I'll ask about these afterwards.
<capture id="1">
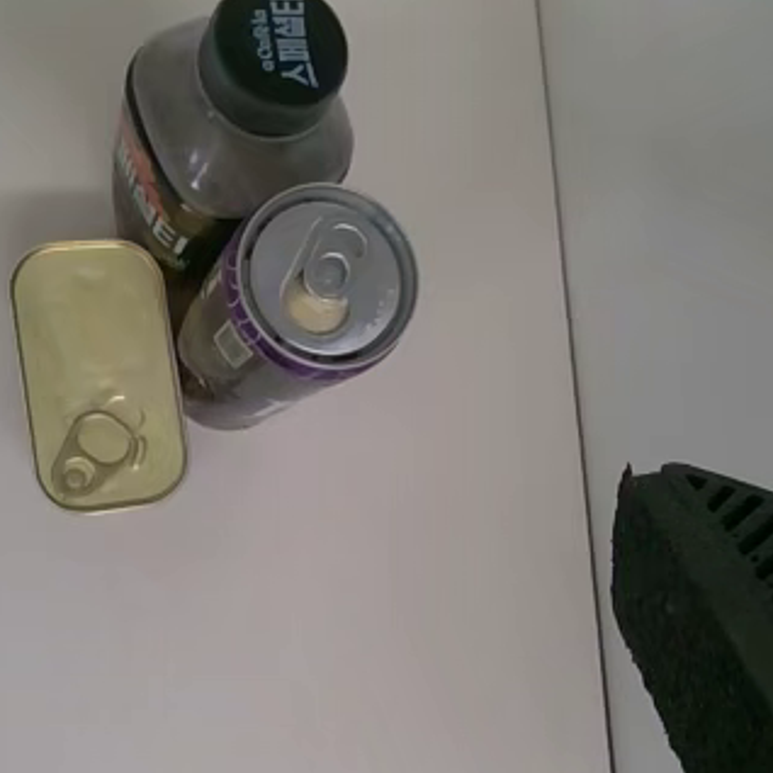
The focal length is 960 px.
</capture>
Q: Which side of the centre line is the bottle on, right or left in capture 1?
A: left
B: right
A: A: left
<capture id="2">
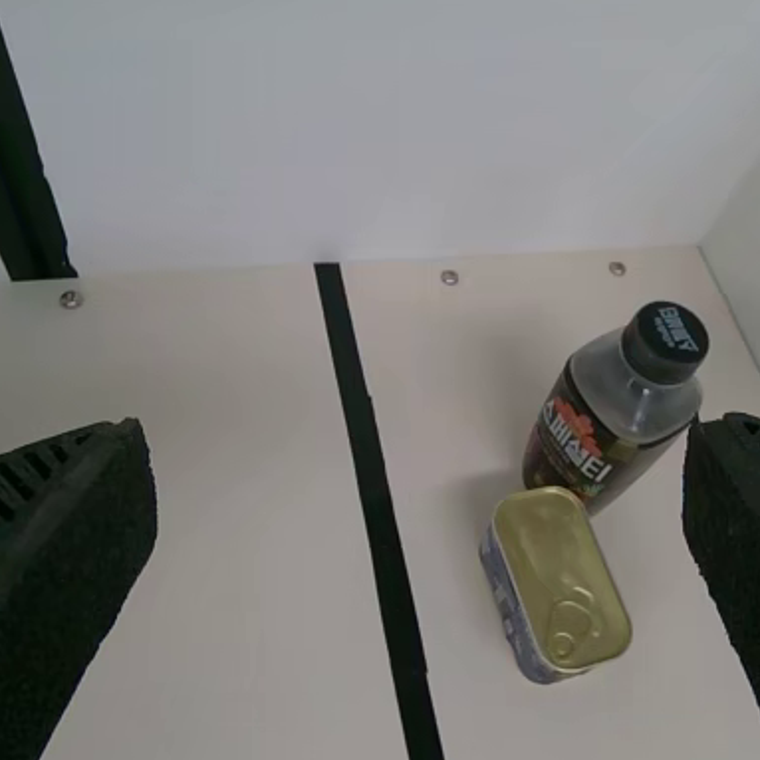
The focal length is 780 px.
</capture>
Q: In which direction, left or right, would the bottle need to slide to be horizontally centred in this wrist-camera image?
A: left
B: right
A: A: left
